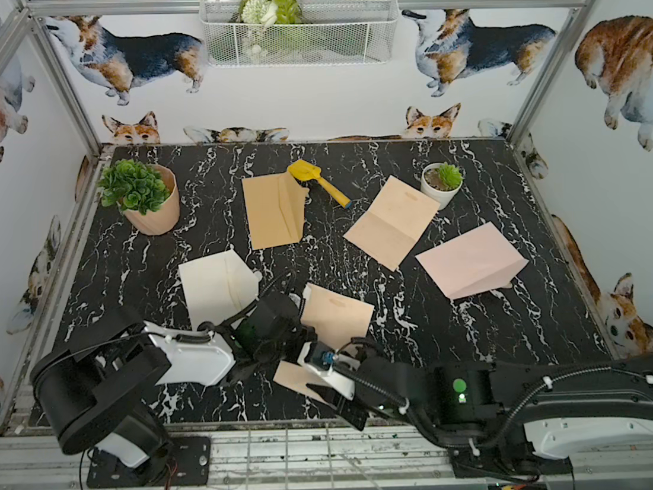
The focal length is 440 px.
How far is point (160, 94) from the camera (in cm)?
114.2
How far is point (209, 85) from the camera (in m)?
1.13
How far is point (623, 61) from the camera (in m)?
0.89
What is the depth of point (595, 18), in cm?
96.0
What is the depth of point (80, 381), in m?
0.46
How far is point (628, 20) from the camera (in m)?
0.87
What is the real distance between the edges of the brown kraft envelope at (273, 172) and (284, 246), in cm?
21.2
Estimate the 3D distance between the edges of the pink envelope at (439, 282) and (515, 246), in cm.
21.3
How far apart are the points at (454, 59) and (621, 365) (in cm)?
79.4
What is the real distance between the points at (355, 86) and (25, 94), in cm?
75.8
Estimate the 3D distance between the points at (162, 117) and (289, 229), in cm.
48.3
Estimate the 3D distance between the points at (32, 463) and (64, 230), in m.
0.52
